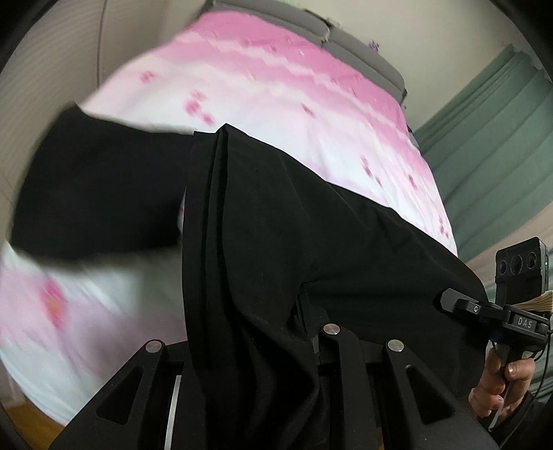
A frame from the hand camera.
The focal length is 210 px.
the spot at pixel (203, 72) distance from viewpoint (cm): 49.8
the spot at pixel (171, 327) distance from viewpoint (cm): 26.4
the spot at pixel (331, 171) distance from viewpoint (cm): 53.2
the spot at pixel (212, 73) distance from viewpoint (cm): 51.3
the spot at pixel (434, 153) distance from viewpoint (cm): 160.7
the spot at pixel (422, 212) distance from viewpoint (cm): 73.4
